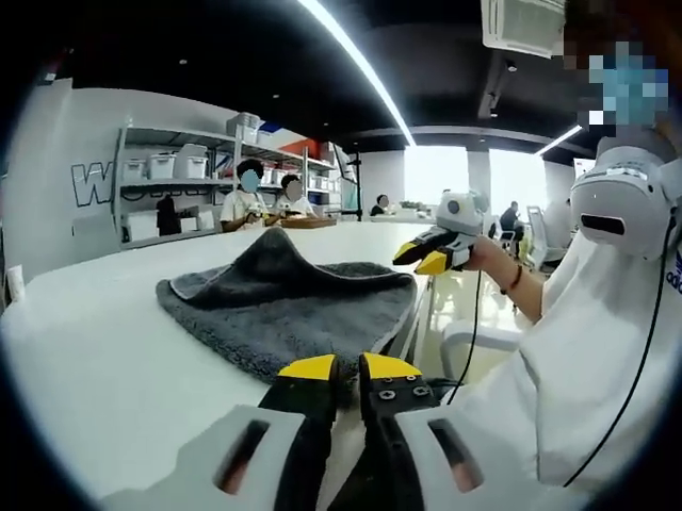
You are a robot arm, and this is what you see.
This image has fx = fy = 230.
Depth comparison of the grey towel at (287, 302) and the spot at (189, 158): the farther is the spot at (189, 158).
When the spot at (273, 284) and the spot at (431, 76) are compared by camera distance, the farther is the spot at (431, 76).
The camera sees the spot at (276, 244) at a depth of 26.7 cm.
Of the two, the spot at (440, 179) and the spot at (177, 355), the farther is the spot at (440, 179).
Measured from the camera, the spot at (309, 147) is 471.4 cm away.
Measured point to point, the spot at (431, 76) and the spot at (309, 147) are 316.2 cm apart.
